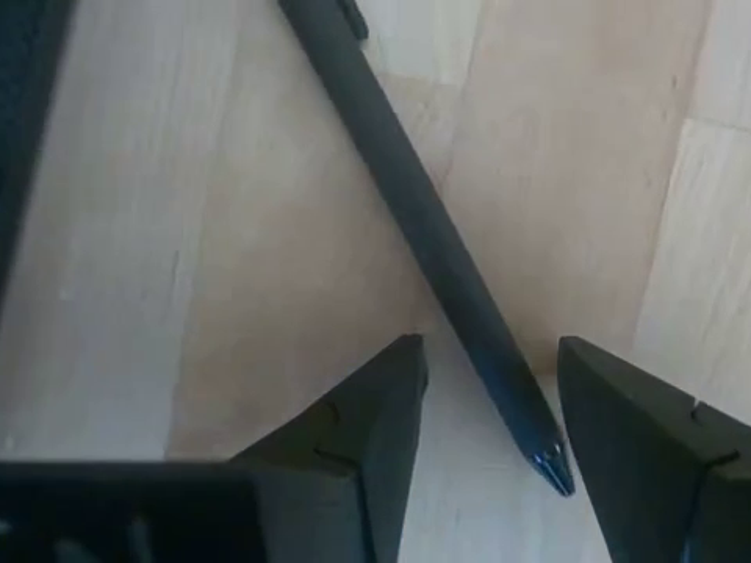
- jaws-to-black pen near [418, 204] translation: left 13 mm, up 37 mm, back 6 mm
